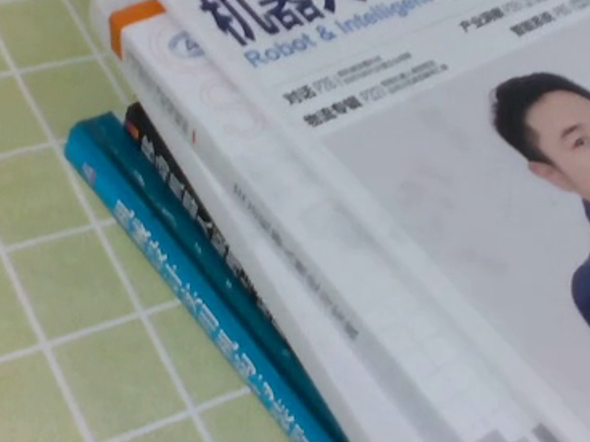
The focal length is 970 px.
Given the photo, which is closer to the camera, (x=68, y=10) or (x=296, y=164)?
(x=296, y=164)

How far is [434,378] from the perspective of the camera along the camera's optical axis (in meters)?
0.26

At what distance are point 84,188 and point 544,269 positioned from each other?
187 millimetres

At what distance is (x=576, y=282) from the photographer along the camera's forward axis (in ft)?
0.93

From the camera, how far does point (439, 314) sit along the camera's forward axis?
27.1cm

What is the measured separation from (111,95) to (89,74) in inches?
0.56

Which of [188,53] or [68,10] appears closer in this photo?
[188,53]

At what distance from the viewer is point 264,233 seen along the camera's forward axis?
29.3cm

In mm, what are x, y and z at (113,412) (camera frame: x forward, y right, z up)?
(333, -62, -66)

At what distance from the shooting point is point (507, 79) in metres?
0.33

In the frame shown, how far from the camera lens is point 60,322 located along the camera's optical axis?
350 mm

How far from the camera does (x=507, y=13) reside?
35.2 centimetres

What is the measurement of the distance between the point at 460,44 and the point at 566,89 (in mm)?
39

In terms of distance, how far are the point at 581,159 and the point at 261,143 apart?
0.10 m

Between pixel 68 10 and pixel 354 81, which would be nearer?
pixel 354 81

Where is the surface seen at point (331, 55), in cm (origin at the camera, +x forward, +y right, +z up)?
(32.3, 1.2, 5.5)

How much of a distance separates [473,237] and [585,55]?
0.324 ft

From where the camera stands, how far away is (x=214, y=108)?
30.3 cm

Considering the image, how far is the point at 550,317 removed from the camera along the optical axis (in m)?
0.28

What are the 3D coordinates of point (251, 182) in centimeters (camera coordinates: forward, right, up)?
(28.9, -1.3, 1.1)

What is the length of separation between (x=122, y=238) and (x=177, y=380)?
2.47 inches
